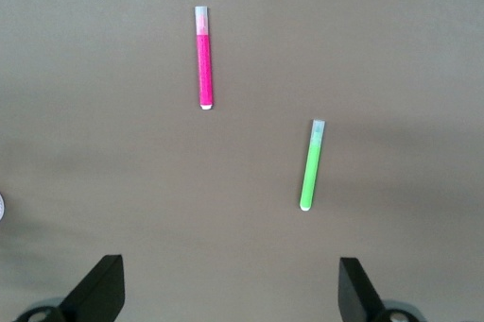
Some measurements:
Is the fingertip distance to the magenta pen located at (204, 57) shorter than 770 mm? Answer yes or no.
Answer: yes
gap between jaw tips and the light green pen located at (311, 164)? Tell me briefly.
Answer: 356 mm from the fingertips.
